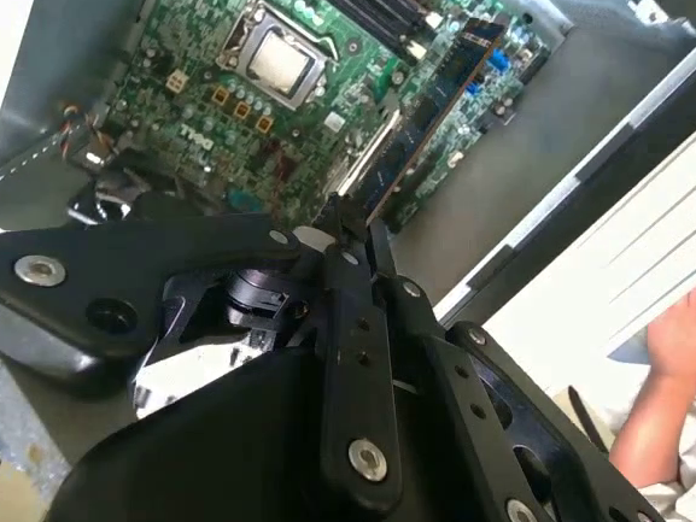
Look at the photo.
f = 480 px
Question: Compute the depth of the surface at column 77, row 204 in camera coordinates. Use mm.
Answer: 244

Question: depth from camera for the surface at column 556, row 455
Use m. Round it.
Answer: 0.09

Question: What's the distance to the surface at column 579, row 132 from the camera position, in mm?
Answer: 274

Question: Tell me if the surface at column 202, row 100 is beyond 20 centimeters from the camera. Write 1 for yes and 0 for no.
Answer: 1

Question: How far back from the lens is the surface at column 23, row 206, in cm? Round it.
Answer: 25

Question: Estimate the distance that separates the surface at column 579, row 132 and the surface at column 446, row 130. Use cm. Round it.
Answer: 11

